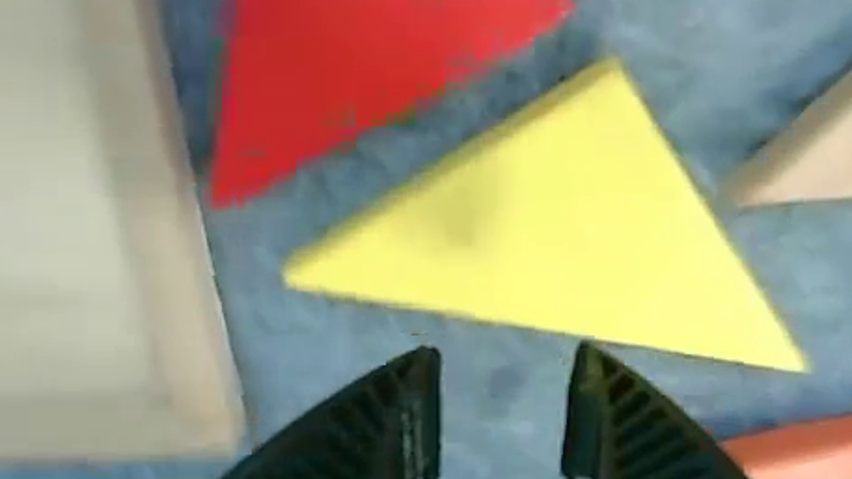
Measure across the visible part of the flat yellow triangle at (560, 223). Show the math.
True span ≈ 4.8 cm
Edge pixels: (543, 330), (586, 68)
Span in pixels = √((586 - 543)² + (330 - 68)²) = 266 px
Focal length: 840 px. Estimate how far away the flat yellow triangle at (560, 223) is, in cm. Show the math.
Distance = focal length · true span / span in pixels = 840 · 4.8 / 266 = 15.2 cm
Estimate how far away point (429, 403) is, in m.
0.115
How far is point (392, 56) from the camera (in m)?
0.131
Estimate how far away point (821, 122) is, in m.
0.135
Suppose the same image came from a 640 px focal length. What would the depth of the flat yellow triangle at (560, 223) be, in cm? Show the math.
Distance = focal length · true span / span in pixels = 640 · 4.8 / 266 = 11.5 cm
